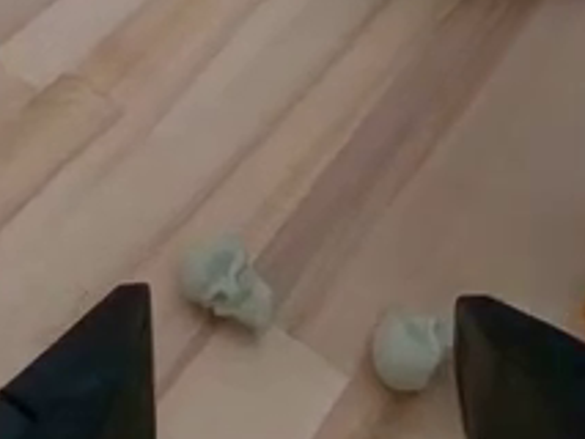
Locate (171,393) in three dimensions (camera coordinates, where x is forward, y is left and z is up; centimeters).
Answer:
(26.1, 3.5, -5.1)

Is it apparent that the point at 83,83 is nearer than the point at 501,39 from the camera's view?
Yes

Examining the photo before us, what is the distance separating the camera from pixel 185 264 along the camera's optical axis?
0.274m

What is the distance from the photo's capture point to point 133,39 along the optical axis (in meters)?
0.316

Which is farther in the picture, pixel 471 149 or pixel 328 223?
pixel 471 149

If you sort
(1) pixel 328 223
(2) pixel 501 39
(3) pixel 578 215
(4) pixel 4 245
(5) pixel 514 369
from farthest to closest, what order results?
(2) pixel 501 39 > (3) pixel 578 215 > (1) pixel 328 223 > (4) pixel 4 245 > (5) pixel 514 369

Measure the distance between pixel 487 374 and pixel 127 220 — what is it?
0.201 metres

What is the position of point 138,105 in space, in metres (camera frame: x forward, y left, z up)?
(0.304, 0.053, 0.039)

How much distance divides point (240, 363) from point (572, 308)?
11.9cm

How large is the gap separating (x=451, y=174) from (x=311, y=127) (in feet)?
0.175

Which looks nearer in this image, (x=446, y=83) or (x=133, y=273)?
(x=133, y=273)

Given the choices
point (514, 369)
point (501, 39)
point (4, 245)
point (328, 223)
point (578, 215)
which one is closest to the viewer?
point (514, 369)

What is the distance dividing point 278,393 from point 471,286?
7.8 cm

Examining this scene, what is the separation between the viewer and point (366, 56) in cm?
33.8

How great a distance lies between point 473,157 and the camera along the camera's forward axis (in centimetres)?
32.8

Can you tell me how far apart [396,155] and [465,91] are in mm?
45

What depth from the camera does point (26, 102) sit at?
0.294 meters

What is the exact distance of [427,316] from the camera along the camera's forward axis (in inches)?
11.47

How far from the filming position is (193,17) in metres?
0.327

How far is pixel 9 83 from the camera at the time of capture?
0.296 m

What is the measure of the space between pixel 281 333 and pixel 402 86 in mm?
113

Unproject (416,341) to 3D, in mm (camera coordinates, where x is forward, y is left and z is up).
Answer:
(271, -37, -37)

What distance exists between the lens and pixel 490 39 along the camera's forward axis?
14.06 inches
